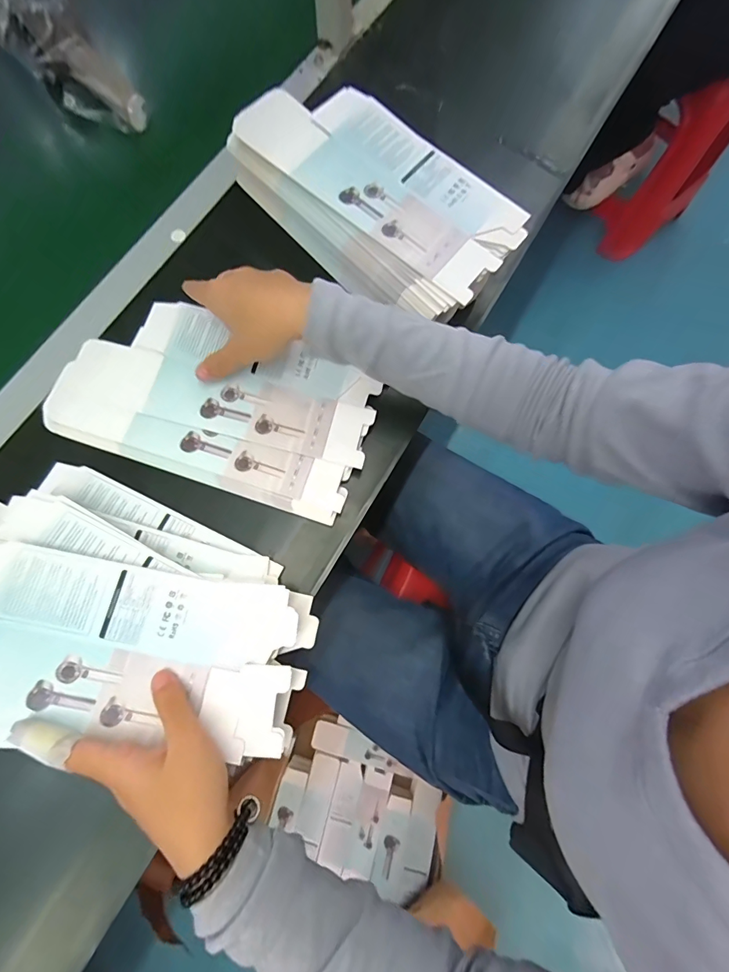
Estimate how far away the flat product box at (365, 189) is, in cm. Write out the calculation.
Edges: (244, 109), (480, 283)
Physical size ≈ 26.7 cm
Size in the image = sqrt((480 - 244)^2 + (283 - 109)^2) = 293 px
Focal length ≈ 420 px
Depth = focal length * physical size / size in the image = 420 * 26.7 / 293 = 38.3 cm
